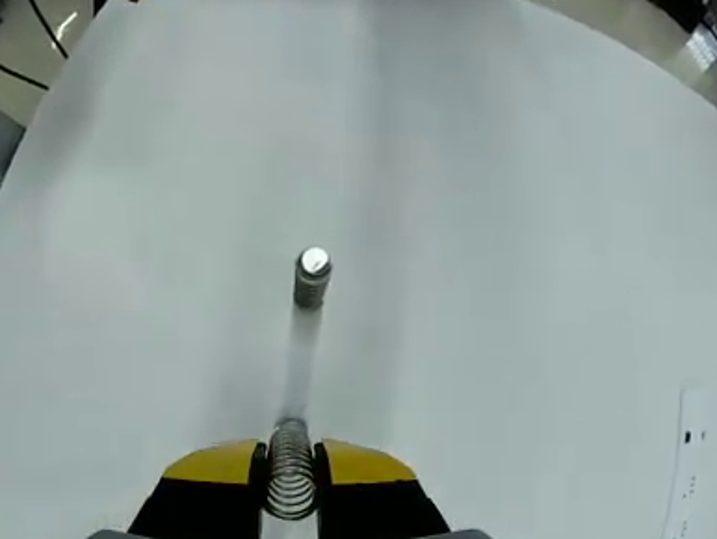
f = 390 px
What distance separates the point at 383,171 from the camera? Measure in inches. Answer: 9.9 inches
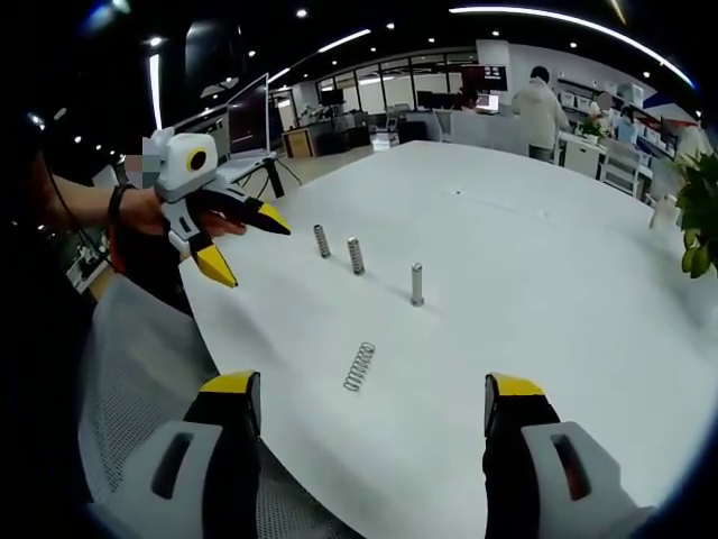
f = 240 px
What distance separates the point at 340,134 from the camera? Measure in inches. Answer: 179.4 inches
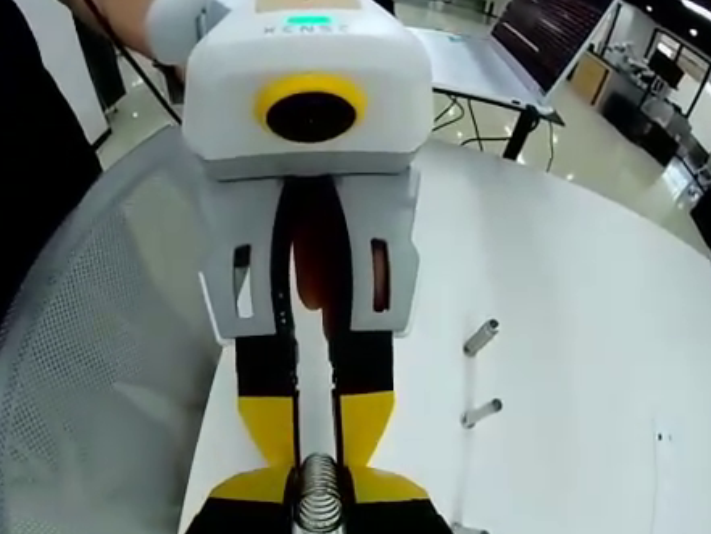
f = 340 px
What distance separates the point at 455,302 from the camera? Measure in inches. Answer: 14.7 inches
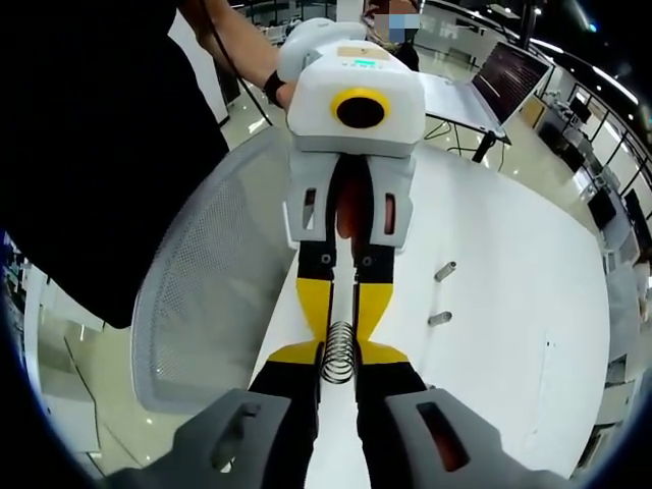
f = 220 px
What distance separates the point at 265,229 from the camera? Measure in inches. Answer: 14.3 inches
